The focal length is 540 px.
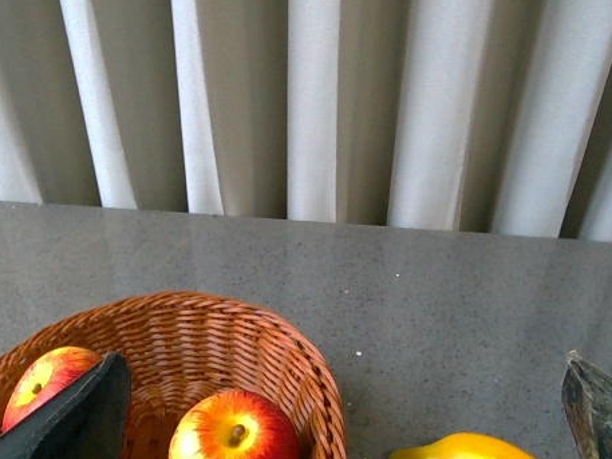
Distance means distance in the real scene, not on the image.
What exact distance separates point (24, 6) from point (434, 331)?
567 millimetres

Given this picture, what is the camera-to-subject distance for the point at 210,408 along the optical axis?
0.294 metres

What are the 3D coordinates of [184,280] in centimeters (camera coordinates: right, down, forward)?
(-12.9, 5.4, 55.9)

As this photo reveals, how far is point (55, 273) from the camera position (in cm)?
56.6

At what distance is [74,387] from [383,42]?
56.3 cm

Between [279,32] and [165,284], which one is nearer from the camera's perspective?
[165,284]

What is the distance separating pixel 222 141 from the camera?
2.015 ft

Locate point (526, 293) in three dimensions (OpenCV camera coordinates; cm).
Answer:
(22.8, 6.7, 55.3)

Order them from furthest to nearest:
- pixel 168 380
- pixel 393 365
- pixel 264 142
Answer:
pixel 264 142 > pixel 393 365 > pixel 168 380

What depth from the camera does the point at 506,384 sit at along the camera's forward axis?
1.434ft

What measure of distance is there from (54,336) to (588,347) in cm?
45.1

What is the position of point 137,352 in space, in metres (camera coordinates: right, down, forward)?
(-0.130, 0.095, 0.404)

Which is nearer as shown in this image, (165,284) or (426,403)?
(426,403)

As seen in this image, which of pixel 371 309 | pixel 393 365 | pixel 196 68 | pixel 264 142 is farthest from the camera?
pixel 264 142

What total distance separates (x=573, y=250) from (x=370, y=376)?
34.0 cm

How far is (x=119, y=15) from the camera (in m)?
0.573

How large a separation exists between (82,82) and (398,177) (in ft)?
1.255

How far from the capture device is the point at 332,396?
318mm

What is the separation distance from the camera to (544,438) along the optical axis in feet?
1.276

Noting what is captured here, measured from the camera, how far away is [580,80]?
565mm

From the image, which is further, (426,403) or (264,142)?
(264,142)

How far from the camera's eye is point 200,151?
62.6cm

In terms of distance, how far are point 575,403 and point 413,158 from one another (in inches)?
21.89
